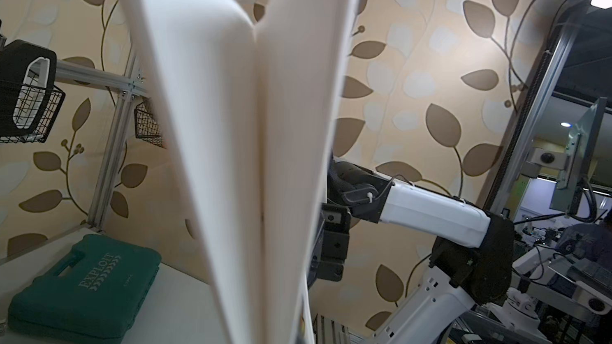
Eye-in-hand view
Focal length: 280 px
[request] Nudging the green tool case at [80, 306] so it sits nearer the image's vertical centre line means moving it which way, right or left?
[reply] Right.
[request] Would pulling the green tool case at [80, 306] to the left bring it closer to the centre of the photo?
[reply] No.
